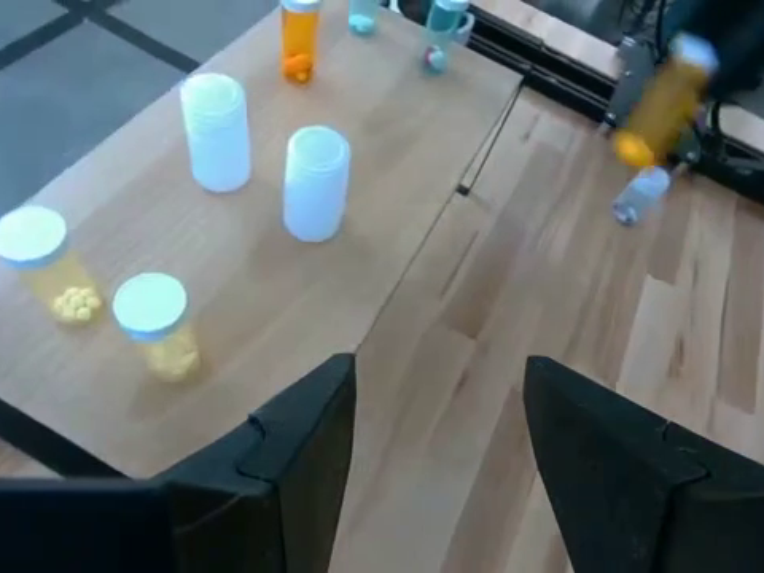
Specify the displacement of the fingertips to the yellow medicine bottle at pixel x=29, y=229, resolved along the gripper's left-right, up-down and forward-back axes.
6.3 inches left, then 0.3 inches up, then 4.0 inches forward.
